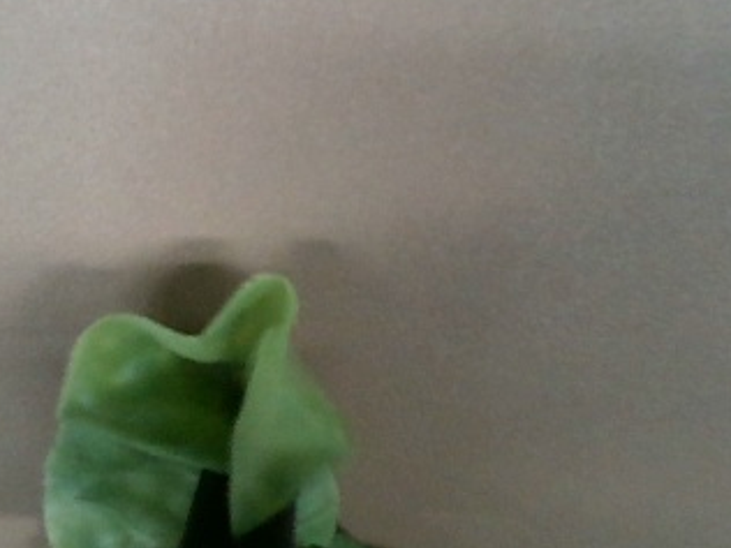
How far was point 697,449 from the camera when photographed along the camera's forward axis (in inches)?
6.58

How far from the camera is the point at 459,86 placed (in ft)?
0.426

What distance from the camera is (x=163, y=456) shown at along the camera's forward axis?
140 mm

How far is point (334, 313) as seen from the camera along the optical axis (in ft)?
0.476

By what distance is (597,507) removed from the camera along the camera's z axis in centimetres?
17.1

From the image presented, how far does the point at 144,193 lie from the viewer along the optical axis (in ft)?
0.433

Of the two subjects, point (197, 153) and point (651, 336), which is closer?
point (197, 153)

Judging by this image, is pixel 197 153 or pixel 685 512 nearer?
pixel 197 153

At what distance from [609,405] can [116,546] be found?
0.086 metres

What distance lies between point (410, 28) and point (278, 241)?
0.125ft

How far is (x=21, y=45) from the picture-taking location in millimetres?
120

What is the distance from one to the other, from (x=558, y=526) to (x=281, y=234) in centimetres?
7.9

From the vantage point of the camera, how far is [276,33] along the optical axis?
0.123 metres

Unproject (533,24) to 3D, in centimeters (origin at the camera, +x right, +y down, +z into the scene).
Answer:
(2.4, -3.6, 12.7)

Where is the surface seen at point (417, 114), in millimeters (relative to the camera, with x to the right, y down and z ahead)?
(7, -24, 131)

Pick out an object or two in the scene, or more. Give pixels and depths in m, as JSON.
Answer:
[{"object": "lettuce", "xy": [193, 440], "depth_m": 0.139}]

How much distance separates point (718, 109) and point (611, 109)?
0.016 m

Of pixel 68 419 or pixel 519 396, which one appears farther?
pixel 519 396
